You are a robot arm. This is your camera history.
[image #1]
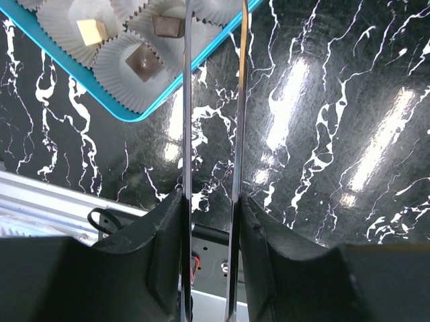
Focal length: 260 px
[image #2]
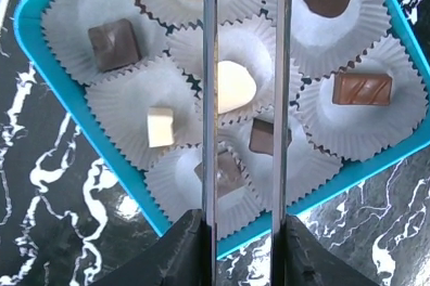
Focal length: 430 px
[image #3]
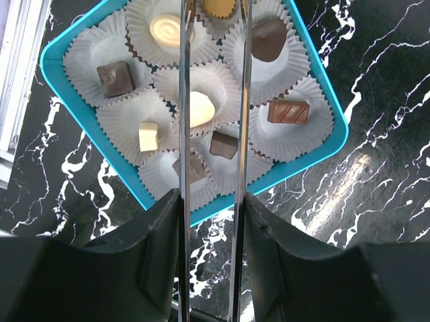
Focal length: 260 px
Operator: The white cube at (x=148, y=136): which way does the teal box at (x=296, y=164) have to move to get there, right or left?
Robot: Left
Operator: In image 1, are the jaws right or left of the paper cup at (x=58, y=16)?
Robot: Right
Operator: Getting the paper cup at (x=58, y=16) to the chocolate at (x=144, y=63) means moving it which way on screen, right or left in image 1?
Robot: Right
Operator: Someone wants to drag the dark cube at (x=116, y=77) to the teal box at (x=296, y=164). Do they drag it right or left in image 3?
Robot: Right
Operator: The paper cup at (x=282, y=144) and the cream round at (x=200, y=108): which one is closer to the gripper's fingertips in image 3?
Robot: The cream round
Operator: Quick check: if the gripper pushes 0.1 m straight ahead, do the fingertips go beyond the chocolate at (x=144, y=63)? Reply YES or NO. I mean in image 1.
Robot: NO
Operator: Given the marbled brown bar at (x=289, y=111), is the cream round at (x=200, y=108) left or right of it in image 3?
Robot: Left
